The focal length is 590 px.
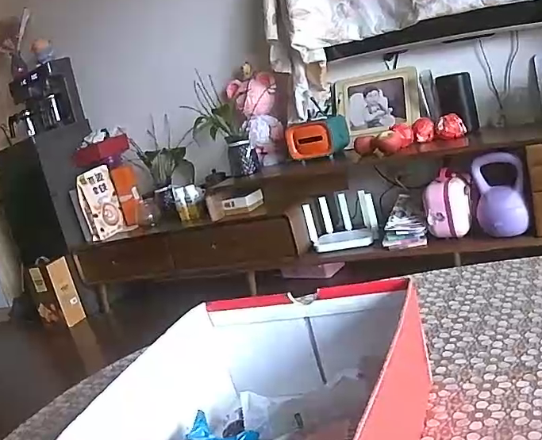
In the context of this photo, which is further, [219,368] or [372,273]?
[372,273]

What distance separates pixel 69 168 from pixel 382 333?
2415 millimetres

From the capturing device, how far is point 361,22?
1.988m

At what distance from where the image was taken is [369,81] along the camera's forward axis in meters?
2.114

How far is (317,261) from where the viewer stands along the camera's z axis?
2096 mm

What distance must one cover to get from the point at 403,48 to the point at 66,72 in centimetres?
163.0

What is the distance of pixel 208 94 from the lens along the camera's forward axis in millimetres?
2435

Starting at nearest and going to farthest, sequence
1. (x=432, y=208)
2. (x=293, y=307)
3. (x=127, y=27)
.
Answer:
(x=293, y=307) < (x=432, y=208) < (x=127, y=27)

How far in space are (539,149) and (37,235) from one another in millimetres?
2207

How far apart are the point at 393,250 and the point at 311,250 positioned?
0.332 m

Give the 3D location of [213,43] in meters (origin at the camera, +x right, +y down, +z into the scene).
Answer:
(-0.245, -0.722, 2.346)

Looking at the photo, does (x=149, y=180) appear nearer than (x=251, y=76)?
No

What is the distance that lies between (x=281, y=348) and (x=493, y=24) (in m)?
1.609

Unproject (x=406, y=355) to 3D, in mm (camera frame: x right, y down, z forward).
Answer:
(95, 95, 403)

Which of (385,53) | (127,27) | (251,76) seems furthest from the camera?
(127,27)

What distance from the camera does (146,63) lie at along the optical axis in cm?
253.4

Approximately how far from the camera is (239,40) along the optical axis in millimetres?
2290

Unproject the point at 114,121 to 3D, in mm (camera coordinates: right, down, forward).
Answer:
(-740, -474, 2719)

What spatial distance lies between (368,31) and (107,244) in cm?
138.3

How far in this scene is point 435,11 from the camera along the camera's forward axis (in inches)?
69.91

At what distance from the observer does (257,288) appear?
2317mm

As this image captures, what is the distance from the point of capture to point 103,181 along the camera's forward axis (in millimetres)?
2580
